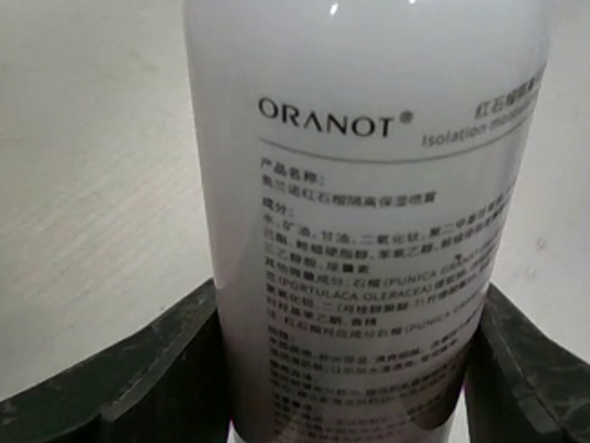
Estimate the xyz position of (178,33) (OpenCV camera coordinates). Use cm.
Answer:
(-4.8, -7.9, 30.7)

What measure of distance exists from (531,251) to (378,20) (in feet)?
0.912

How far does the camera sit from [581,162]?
1.105 ft

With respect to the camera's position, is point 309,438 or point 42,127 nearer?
point 309,438

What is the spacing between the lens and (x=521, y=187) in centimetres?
33.0

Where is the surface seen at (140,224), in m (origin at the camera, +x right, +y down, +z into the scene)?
(-0.061, 0.001, 0.296)

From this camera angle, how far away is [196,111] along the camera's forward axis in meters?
0.091

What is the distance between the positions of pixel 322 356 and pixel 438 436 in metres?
0.036

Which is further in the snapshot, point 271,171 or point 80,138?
point 80,138

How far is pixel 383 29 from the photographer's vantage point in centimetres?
7.1

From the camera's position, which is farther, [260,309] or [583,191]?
[583,191]

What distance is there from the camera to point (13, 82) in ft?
0.961

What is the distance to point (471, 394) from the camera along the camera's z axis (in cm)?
11.9

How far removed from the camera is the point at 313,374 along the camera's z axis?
0.348 ft

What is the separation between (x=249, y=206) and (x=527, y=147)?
27.1cm

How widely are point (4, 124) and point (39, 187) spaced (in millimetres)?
28

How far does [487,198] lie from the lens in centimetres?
9.1

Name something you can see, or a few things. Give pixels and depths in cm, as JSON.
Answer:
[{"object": "white-blue tube", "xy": [374, 137], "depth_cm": 7.8}]
